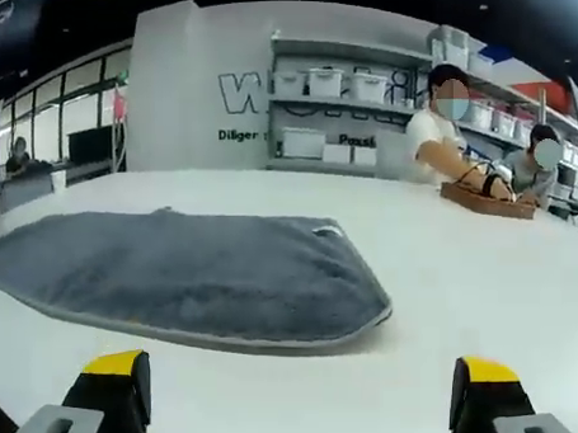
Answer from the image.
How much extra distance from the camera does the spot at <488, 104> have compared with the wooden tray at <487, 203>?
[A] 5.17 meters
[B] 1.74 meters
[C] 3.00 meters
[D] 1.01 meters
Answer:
[B] 1.74 meters
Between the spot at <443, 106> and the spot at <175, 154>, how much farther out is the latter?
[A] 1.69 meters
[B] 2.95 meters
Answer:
[A] 1.69 meters
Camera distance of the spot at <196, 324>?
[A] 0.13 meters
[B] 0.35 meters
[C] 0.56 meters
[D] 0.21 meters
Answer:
[D] 0.21 meters
